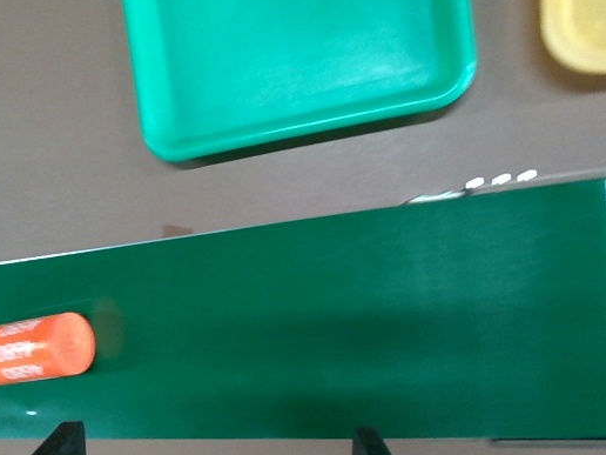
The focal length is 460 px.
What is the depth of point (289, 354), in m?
0.309
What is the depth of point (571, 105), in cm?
30.9
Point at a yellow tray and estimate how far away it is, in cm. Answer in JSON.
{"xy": [583, 15], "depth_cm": 30.1}
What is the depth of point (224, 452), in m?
0.408
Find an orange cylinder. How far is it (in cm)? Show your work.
Pixel: (55, 345)
Opposite edges: (24, 321), (35, 379)
Apparent size = sqrt((35 - 24)^2 + (379 - 321)^2) = 59 px
Actual size: about 4.5 cm
Distance from the camera = focal length * actual size / apparent size = 460 * 4.5 / 59 = 35.1 cm
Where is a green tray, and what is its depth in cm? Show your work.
Pixel: (241, 67)
Opposite edges: (134, 73), (472, 73)
Apparent size = 472 - 134 = 338 px
Actual size: about 25.6 cm
Distance from the camera = focal length * actual size / apparent size = 460 * 25.6 / 338 = 34.8 cm
